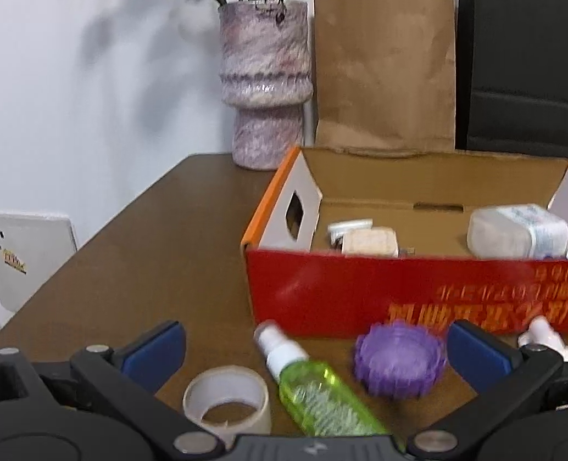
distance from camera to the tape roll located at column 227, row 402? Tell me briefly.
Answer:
It's 22.1 centimetres away.
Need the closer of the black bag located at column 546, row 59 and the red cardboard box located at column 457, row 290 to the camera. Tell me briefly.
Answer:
The red cardboard box is nearer.
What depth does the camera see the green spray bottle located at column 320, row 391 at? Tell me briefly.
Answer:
Maybe 19.1 centimetres.
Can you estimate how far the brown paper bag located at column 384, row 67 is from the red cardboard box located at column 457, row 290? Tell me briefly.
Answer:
My estimate is 40.0 centimetres.
